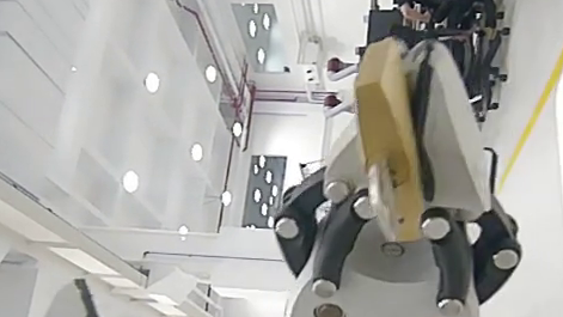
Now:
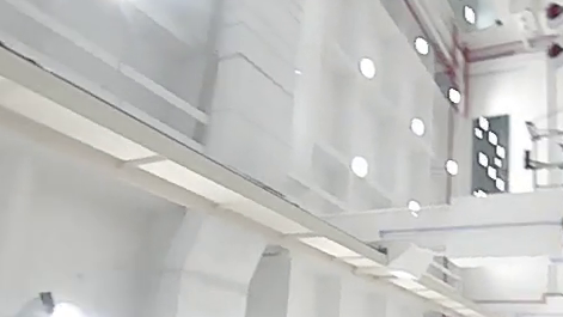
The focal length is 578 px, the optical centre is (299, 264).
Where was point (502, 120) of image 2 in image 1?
[280, 160]
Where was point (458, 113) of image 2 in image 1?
[238, 146]
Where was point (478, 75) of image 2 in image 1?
[262, 115]
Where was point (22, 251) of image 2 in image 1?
out of view
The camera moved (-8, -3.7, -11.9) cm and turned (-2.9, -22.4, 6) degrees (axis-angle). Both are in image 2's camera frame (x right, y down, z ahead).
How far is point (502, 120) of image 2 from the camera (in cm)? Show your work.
Same point in image 1: (280, 160)
Lens distortion: small
With the camera's turn undone = (280, 160) rotated by (2.9, 22.4, -6) degrees = (502, 112)
Parallax in y = 112 - 120 = -8 px, too small to triangulate
Depth by eye ≈ 738.9 cm
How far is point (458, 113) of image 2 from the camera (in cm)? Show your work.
Same point in image 1: (238, 146)
Lens distortion: small
With the camera's turn undone = (238, 146) rotated by (2.9, 22.4, -6) degrees = (455, 106)
Parallax in y = 106 - 113 = -7 px, too small to triangulate
Depth by eye ≈ 782.6 cm
